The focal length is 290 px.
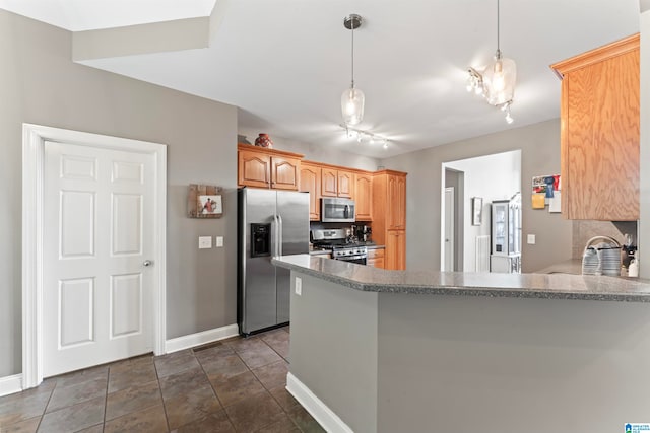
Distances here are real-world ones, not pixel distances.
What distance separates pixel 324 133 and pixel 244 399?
3.53m

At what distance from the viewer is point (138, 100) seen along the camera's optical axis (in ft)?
8.98

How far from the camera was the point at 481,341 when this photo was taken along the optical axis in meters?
1.34

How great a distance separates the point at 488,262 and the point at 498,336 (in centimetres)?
577

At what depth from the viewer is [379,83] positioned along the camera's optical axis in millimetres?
2758

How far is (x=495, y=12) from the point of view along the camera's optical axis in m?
1.80

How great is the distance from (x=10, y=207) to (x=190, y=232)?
1311mm

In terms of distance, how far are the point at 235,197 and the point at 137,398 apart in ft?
6.64

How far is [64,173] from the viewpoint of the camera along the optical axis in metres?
2.46

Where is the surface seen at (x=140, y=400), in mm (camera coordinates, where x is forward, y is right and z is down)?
(2117, -1367, 1364)

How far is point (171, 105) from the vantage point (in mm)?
2914

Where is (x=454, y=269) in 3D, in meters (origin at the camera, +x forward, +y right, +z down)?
(5.83, 2.64, 1.08)

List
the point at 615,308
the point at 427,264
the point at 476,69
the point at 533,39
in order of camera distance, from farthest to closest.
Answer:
the point at 427,264
the point at 476,69
the point at 533,39
the point at 615,308

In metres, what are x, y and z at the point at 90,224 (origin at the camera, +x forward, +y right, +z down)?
(2.58, -2.12, 0.07)

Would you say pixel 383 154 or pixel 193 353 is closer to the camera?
pixel 193 353

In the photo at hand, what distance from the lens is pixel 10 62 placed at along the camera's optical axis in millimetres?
2203

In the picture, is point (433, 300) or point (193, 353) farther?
point (193, 353)

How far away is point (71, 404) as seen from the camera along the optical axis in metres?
2.07

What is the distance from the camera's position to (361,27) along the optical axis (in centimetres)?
197

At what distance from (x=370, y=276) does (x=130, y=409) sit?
2007mm

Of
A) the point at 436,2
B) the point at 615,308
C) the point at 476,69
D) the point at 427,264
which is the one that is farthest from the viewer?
the point at 427,264

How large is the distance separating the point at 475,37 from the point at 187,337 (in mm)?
3691

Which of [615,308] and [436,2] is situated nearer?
[615,308]
